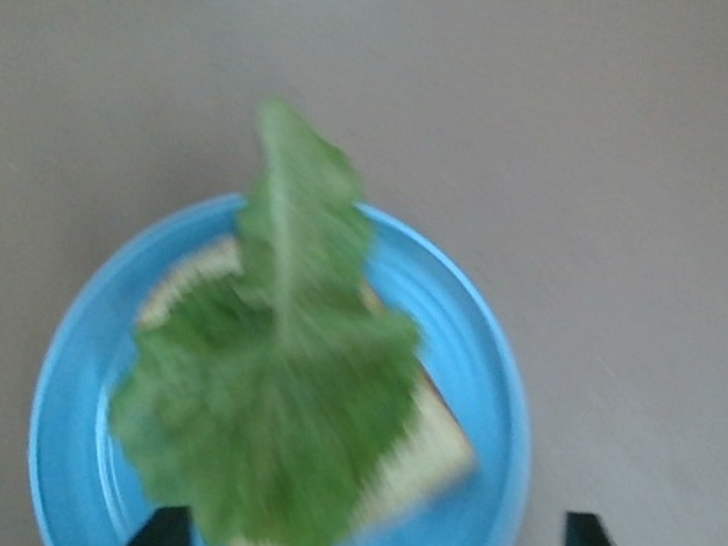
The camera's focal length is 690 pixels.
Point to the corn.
I'd need a view that shows the corn, and this one doesn't.
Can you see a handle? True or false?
false
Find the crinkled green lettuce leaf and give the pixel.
(274, 405)
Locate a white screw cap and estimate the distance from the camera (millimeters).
I don't see the white screw cap anywhere in the frame.
